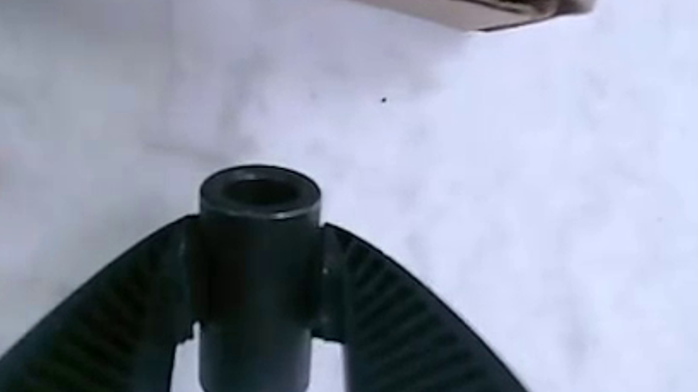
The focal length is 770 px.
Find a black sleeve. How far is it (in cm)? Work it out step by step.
Pixel: (258, 295)
Opposite edges: (194, 286), (319, 292)
Size in pixels = sqrt((319 - 194)**2 + (292 - 286)**2) = 125 px
Real size ~ 2.1 cm
Distance from the camera = focal length * real size / size in pixels = 770 * 2.1 / 125 = 12.9 cm
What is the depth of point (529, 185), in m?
0.155
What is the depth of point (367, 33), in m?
0.154
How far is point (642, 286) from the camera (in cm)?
15.7
